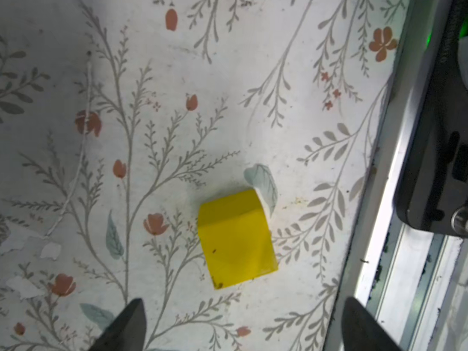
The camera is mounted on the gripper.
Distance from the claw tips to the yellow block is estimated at 3.6 centimeters.
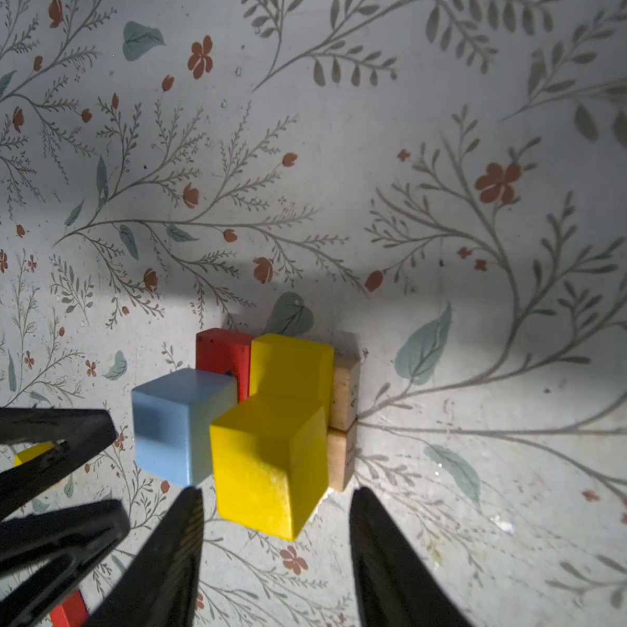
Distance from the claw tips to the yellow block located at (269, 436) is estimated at 1.7 centimeters.
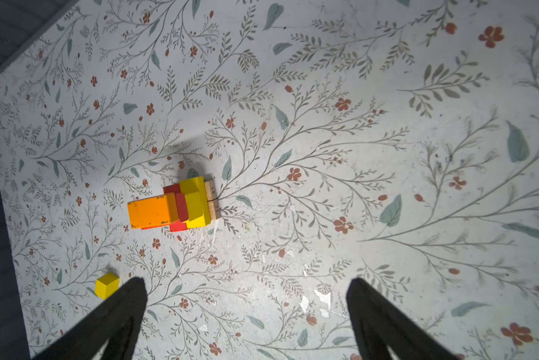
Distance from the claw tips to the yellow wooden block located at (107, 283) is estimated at 36.8 centimeters.
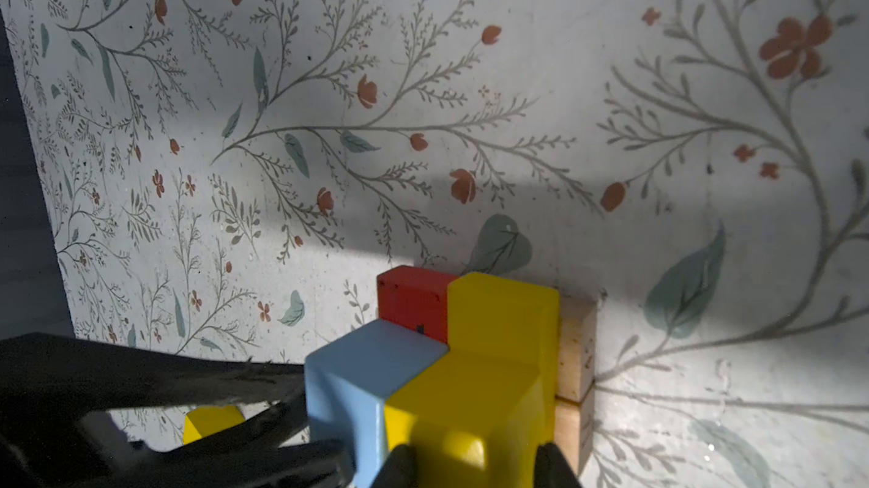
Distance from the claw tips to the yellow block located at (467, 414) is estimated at 1.3 centimeters.
